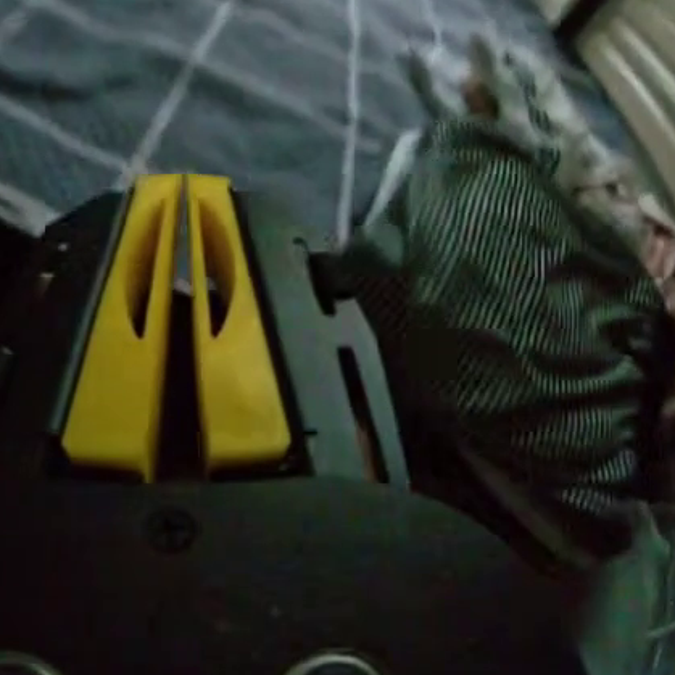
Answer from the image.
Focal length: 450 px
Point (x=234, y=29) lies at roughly 47.9 cm from the camera.
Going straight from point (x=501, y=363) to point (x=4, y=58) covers 51.0 cm.
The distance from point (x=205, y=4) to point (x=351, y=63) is 23.1 cm.
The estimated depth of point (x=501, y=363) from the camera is 33.2 cm.
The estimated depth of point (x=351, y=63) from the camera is 57.7 cm.
